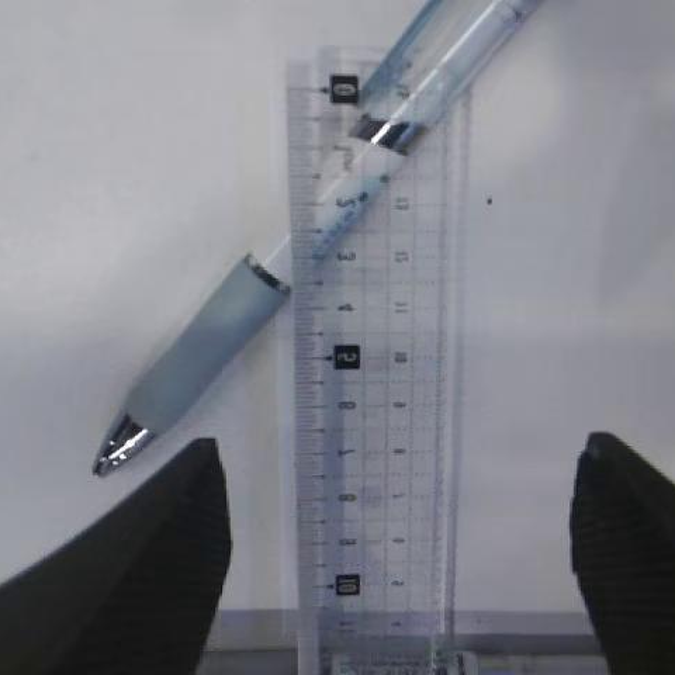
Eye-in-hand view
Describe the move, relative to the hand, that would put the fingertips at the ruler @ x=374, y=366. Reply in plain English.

That's 0.4cm left, 0.5cm up and 2.3cm forward.

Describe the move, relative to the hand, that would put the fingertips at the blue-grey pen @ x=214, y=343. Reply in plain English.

That's 3.6cm left, 1.1cm up and 2.2cm forward.

